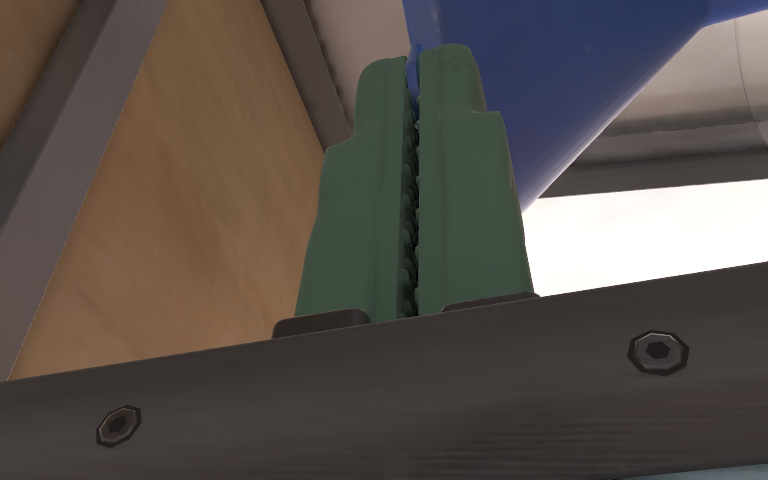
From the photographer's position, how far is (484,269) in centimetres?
8.9

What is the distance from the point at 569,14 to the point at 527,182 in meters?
0.042

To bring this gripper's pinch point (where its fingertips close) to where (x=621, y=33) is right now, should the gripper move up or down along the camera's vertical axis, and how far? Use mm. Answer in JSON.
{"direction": "up", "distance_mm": 20}

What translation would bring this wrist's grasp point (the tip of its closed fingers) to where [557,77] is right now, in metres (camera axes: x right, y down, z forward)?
(0.033, -0.007, 0.017)

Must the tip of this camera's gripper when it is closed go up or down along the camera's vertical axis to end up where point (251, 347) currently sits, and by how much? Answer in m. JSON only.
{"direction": "down", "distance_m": 0.042}

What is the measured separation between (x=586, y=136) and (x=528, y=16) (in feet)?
0.135

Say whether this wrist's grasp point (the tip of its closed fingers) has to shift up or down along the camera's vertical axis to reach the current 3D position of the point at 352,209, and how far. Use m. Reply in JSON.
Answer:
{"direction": "down", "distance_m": 0.026}

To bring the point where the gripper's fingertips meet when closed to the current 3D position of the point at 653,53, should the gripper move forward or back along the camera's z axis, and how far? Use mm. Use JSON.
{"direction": "forward", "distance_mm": 32}

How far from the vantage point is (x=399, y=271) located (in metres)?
0.096

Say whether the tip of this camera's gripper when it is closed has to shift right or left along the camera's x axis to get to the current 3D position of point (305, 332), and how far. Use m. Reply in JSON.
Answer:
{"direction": "left", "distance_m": 0.018}

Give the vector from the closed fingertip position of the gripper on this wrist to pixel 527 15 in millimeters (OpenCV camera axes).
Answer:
(24, -20, 10)

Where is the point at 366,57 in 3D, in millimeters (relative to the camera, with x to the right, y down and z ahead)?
(-15, -161, 622)

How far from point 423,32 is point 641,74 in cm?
6.8

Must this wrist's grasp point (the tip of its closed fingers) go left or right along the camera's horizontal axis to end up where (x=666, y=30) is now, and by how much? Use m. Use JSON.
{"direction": "right", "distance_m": 0.064}

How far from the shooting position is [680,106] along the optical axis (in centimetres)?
64.0

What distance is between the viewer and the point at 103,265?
336 mm

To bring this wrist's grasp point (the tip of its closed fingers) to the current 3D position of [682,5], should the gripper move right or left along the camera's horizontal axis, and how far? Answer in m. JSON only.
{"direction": "right", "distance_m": 0.068}

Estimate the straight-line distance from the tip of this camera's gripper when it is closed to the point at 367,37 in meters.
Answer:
0.478

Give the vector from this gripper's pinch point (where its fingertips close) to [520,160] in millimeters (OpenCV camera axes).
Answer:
(25, 12, 23)

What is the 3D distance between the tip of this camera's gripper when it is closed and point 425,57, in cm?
1.1
